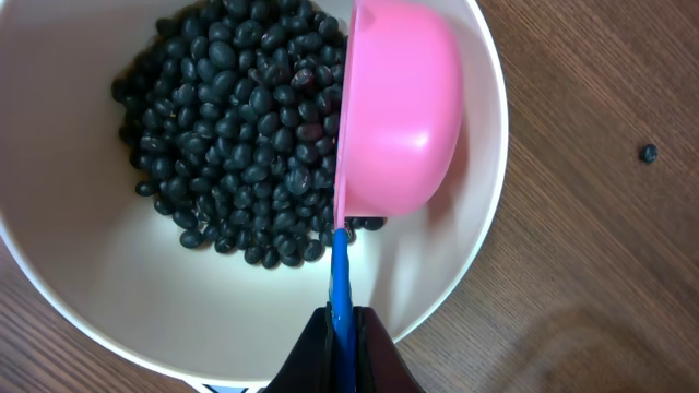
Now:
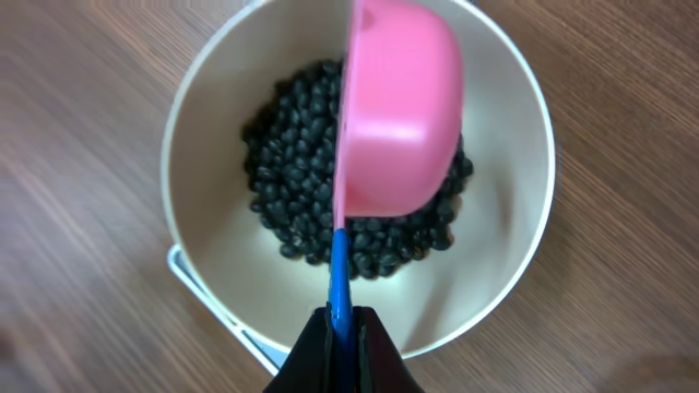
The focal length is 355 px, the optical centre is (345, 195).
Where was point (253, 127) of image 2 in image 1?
[130, 81]
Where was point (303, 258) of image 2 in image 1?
[211, 247]
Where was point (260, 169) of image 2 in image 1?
[145, 140]
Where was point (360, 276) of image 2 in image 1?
[282, 264]
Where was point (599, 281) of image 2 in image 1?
[519, 246]
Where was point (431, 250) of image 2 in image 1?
[363, 231]
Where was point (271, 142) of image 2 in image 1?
[158, 102]
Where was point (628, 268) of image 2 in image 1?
[545, 232]
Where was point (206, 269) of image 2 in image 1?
[70, 280]
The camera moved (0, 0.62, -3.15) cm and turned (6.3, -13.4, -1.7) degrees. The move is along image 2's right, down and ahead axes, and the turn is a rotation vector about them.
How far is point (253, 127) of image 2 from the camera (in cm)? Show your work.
In image 1: (130, 81)
Lens distortion: small
With the camera's turn undone = (130, 81) rotated by (-6.3, 13.4, 1.7) degrees = (237, 128)
Parallax in x = 237 - 253 = -16 px
Pixels from centre = 237 - 345 = -108 px
Depth = (focal length × move right - pixels from centre × move ahead) / parallax = (355 × 0 - (-108) × (-3.15)) / (-16) = (0 - 340.2) / (-16) = -340.2 / (-16) = 21.3 cm
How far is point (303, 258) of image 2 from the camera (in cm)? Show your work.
In image 1: (211, 247)
Lens distortion: small
With the camera's turn undone = (211, 247) rotated by (-6.3, 13.4, 1.7) degrees = (296, 281)
Parallax in y = 281 - 258 = 23 px
Pixels from centre = 281 - 195 = 86 px
Depth = (focal length × move down - pixels from centre × move ahead) / parallax = (355 × 0.62 - 86 × (-3.15)) / 23 = (220.1 - (-270.9)) / 23 = 491 / 23 = 21.3 cm
